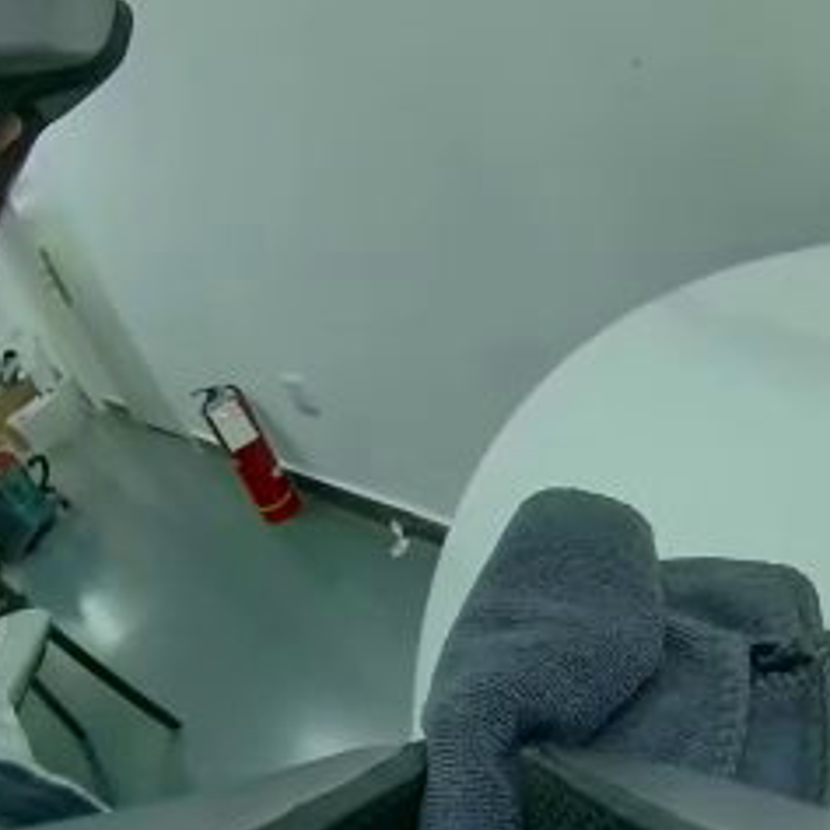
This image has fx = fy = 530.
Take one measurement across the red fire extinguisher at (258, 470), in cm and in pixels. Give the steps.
Real span ≈ 46.9 cm
Opposite edges: (213, 387), (285, 520)
Span in pixels = sqrt((285 - 213)^2 + (520 - 387)^2) = 151 px
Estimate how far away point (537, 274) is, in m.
0.660
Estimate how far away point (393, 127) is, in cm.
64.1
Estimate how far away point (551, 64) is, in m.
0.468
